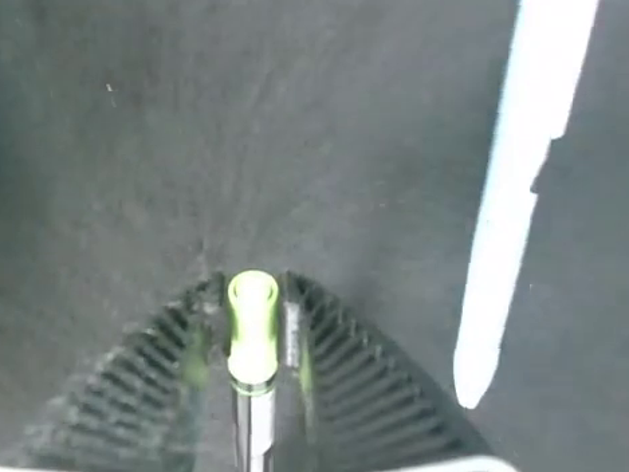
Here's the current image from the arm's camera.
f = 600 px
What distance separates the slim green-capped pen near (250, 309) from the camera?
roughly 13.0 centimeters
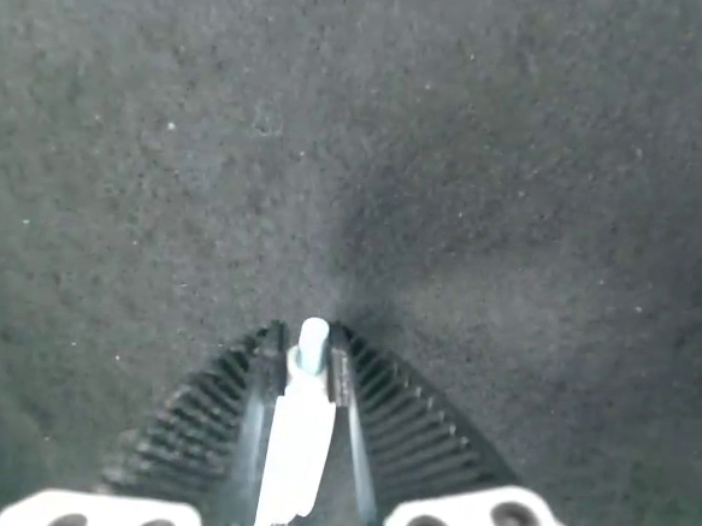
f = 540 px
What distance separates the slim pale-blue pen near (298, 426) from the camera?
roughly 13.9 centimeters
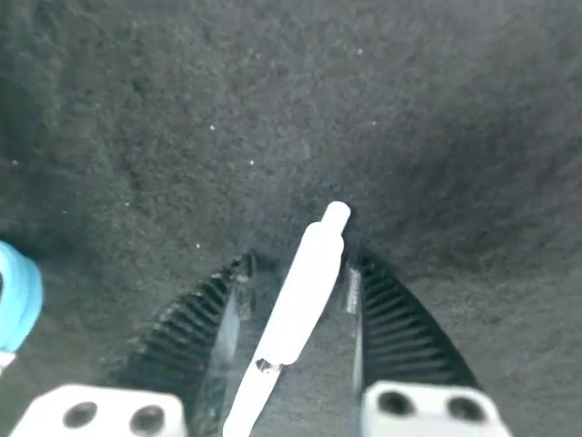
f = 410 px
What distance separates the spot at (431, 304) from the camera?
roughly 12.4 centimeters
